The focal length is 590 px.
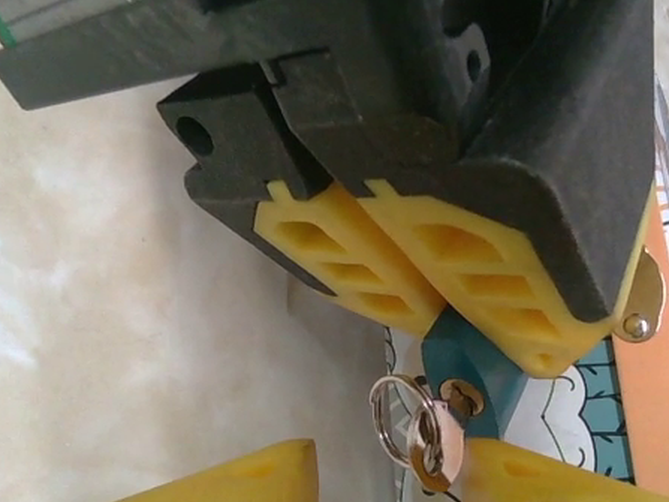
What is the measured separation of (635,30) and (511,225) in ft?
0.12

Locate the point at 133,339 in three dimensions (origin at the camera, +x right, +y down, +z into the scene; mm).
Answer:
(-54, 24, 166)

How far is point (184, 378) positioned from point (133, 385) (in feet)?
0.04

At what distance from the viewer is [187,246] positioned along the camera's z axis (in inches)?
7.13

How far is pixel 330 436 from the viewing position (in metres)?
0.19

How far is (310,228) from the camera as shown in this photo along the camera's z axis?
93 millimetres

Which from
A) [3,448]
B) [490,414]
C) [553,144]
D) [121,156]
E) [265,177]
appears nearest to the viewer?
[553,144]

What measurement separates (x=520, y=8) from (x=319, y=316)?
14.2 centimetres

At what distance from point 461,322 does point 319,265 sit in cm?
2.6

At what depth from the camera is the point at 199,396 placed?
6.73 inches

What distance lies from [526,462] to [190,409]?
11.2cm

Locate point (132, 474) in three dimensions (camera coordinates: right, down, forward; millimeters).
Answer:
(-52, 58, 157)

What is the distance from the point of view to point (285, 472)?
0.08 meters

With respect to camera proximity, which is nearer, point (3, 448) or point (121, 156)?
point (3, 448)

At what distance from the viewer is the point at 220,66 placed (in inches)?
2.47

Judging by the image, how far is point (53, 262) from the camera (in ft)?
0.53

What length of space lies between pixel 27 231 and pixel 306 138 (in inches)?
4.80

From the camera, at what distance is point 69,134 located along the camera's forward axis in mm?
171

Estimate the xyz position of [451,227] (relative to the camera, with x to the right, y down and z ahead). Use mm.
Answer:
(15, -3, 76)

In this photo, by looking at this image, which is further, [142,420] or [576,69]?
[142,420]

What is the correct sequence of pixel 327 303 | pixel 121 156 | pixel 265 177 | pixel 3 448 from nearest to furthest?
pixel 265 177 < pixel 3 448 < pixel 121 156 < pixel 327 303

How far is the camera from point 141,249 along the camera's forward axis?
6.83 inches
